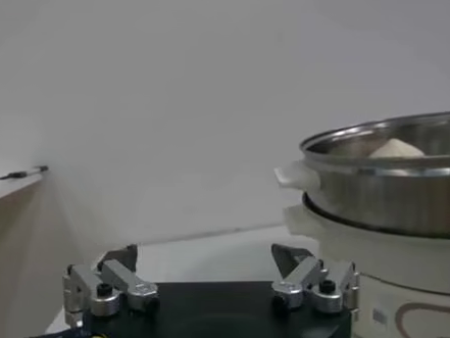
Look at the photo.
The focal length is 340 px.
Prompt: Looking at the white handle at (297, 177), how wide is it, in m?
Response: 0.051 m

